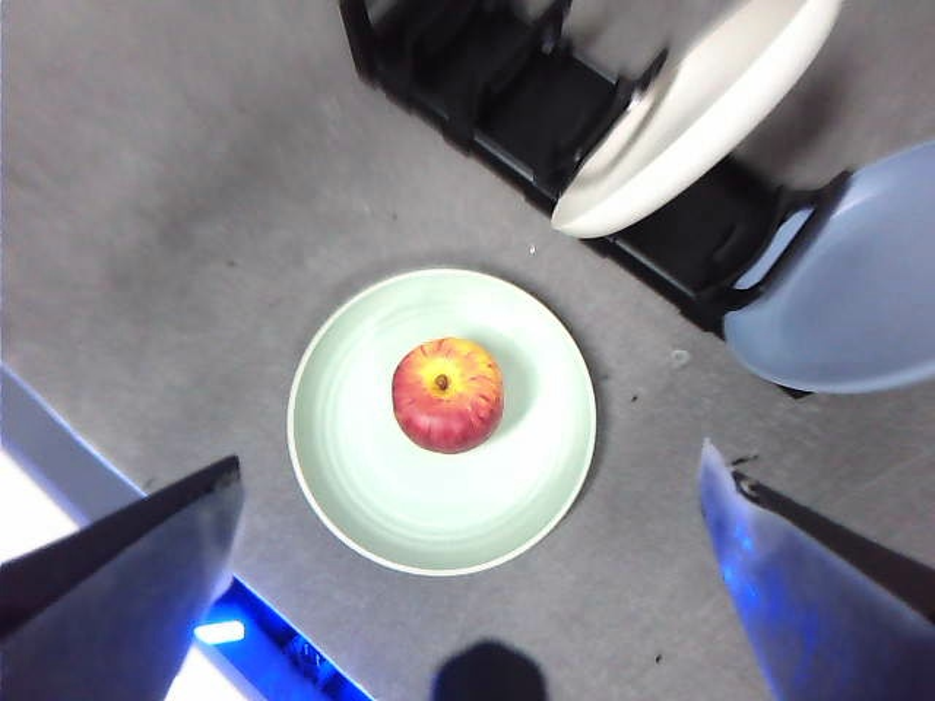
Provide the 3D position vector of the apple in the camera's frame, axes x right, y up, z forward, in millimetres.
(-19, -19, 386)

